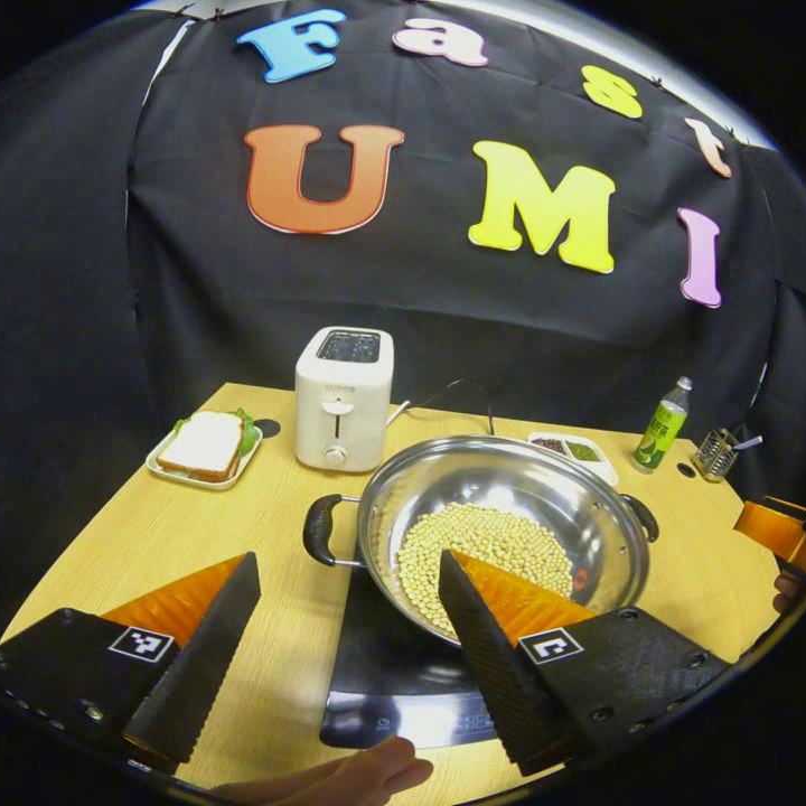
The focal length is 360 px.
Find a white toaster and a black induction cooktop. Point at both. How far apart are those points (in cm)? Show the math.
White toaster: pixel (344, 397), depth ≈ 43.1 cm
Black induction cooktop: pixel (391, 677), depth ≈ 21.4 cm
Difference across the image ≈ 26.9 cm
Depth difference = 43.1 - 21.4 = 21.7 cm
Total distance = √(difference across the image² + depth difference²) = √(26.9² + 21.7²) = 34.6 cm
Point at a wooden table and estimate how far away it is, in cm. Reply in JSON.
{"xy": [149, 549], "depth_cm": 33.7}
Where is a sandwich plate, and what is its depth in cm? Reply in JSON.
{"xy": [203, 447], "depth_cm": 47.8}
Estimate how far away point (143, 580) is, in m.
0.293
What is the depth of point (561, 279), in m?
0.634
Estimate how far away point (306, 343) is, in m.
0.734
